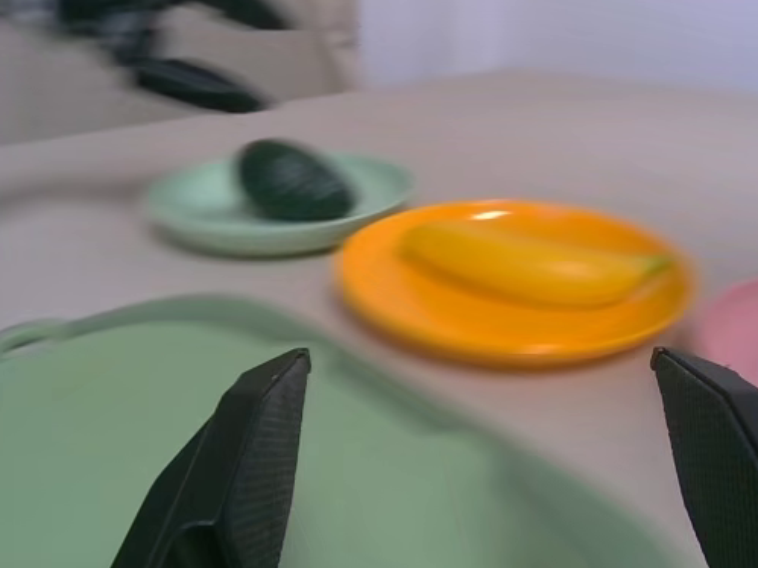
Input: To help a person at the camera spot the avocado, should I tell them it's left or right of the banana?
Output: Left
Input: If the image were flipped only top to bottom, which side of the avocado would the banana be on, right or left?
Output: Right
